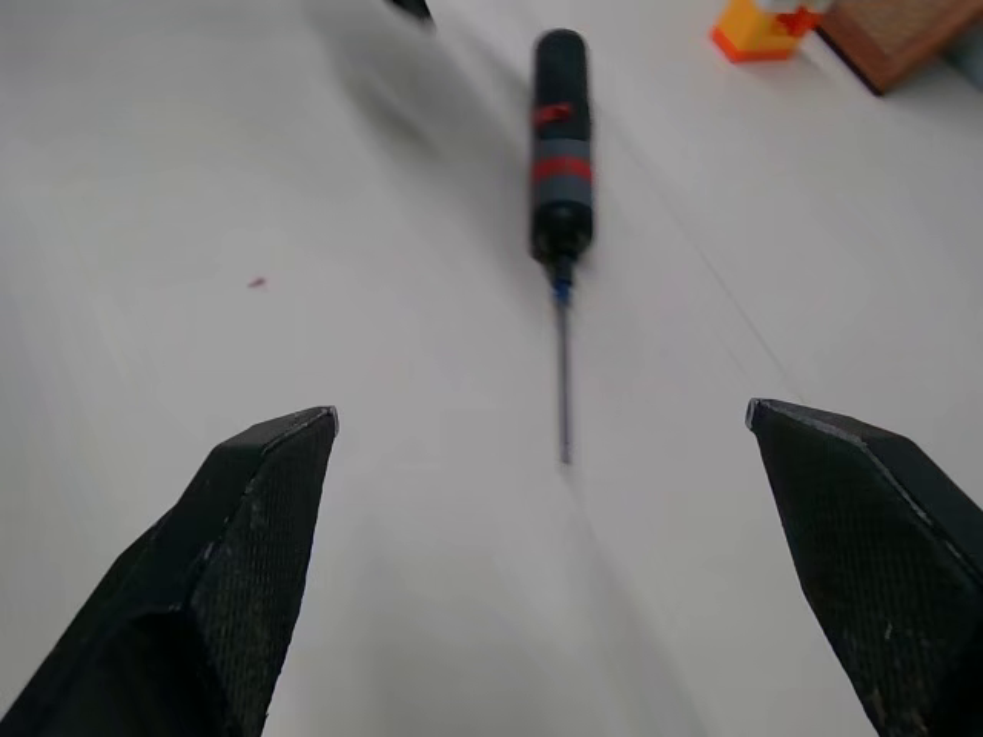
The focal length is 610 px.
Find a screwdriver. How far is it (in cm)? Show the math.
Pixel: (559, 145)
Opposite edges: (530, 247), (589, 247)
Apparent size = 589 − 530 = 59 px
True size ≈ 2.8 cm
Distance = focal length × true size / apparent size = 610 × 2.8 / 59 = 28.9 cm
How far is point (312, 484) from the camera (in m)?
0.091
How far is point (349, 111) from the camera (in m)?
0.310
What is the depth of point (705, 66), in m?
0.424
